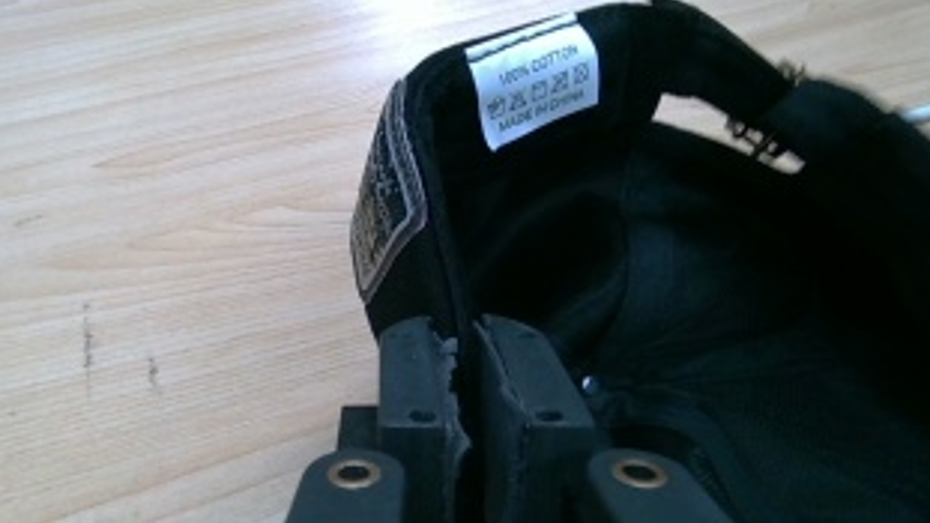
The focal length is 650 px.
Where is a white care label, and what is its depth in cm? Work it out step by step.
Pixel: (536, 67)
Edges: (517, 30), (550, 120)
Size in pixels = √((550 − 517)² + (120 − 30)²) = 96 px
Physical size ≈ 2.4 cm
Distance = focal length × physical size / size in pixels = 650 × 2.4 / 96 = 16.2 cm
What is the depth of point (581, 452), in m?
0.078
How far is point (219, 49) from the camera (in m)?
0.339
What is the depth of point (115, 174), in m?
0.277
